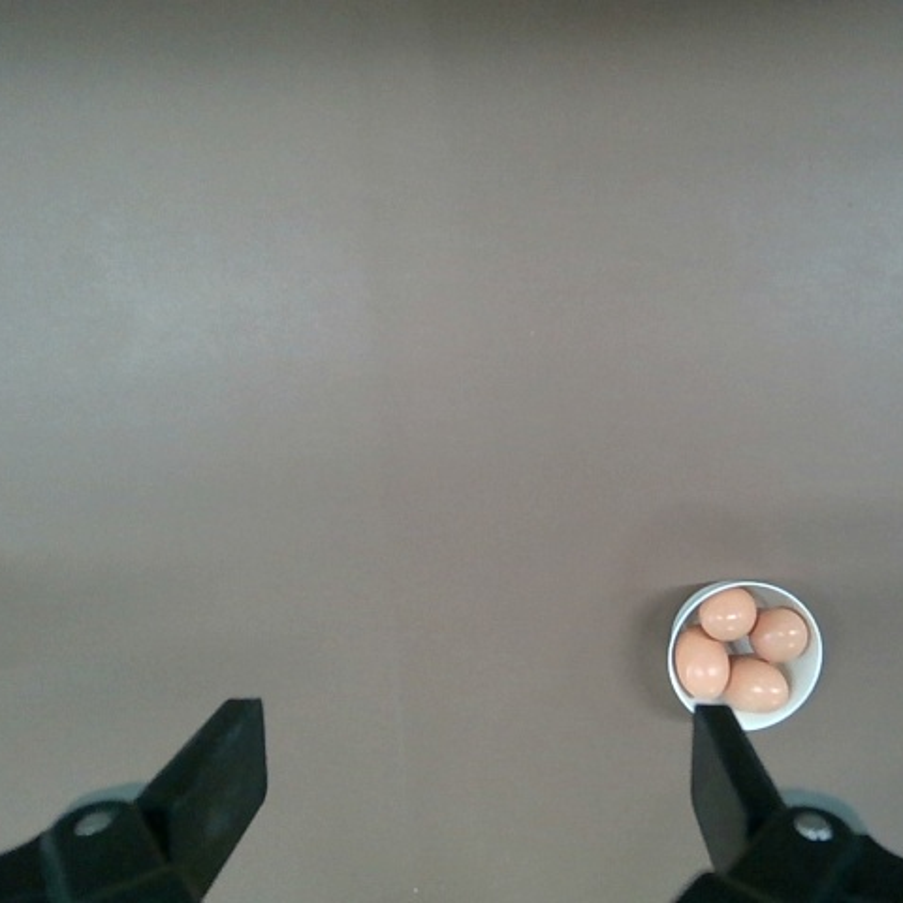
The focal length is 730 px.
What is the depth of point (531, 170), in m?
0.558
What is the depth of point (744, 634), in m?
0.560
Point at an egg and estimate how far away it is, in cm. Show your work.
Pixel: (702, 659)
Opposite edges: (674, 665), (728, 665)
Size in pixels = 728 - 674 = 54 px
Actual size ≈ 4.1 cm
Distance from the camera = focal length · actual size / size in pixels = 730 · 4.1 / 54 = 55.4 cm
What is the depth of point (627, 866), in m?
0.620
